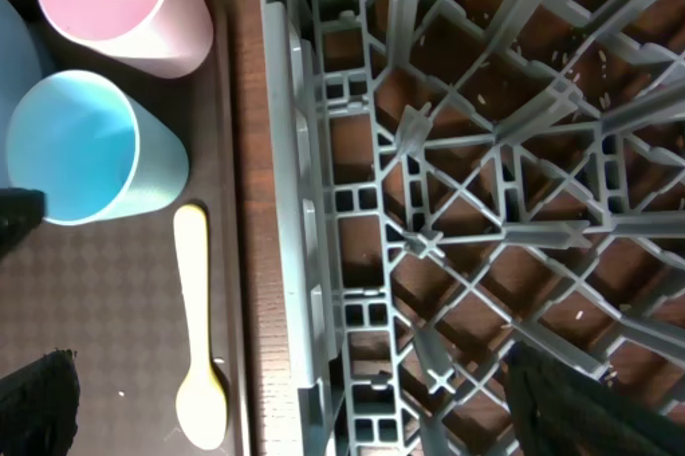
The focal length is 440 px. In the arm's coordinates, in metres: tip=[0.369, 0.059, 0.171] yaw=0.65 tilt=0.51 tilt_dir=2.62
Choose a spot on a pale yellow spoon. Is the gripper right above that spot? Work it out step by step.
Pale yellow spoon: at (201, 403)
Going straight down, the gripper lands at: (341, 300)
Gap right in the picture: about -0.091 m
Gap up in the picture: about -0.072 m
Picture right, in the arm's axes = (cos(yaw), sin(yaw)) = (cos(0.65), sin(0.65)) = (0.796, 0.605)
Picture up, in the arm's axes = (-sin(yaw), cos(yaw)) = (-0.605, 0.796)
Move = gap right * picture right + gap up * picture up = -0.091 * (0.796, 0.605) + (-0.072) * (-0.605, 0.796) = (-0.029, -0.112) m
New position = tip + move = (0.369, 0.059) + (-0.029, -0.112) = (0.340, -0.053) m
Length of the move = sqrt((-0.029)^2 + (-0.112)^2) = 0.116 m
Lined up (within 0.02 m)? 0.116 >= 0.02, so no
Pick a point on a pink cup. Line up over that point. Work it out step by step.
Pink cup: at (145, 26)
Going straight down, the gripper lands at: (341, 300)
Gap right in the picture: about -0.088 m
Gap up in the picture: about 0.135 m
Picture right, in the arm's axes = (cos(yaw), sin(yaw)) = (cos(0.65), sin(0.65)) = (0.796, 0.605)
Picture up, in the arm's axes = (-sin(yaw), cos(yaw)) = (-0.605, 0.796)
Move = gap right * picture right + gap up * picture up = -0.088 * (0.796, 0.605) + 0.135 * (-0.605, 0.796) = (-0.152, 0.054) m
New position = tip + move = (0.369, 0.059) + (-0.152, 0.054) = (0.217, 0.113) m
Length of the move = sqrt((-0.152)^2 + 0.054^2) = 0.161 m
Lined up to begin with (within 0.02 m)? 0.161 >= 0.02, so no
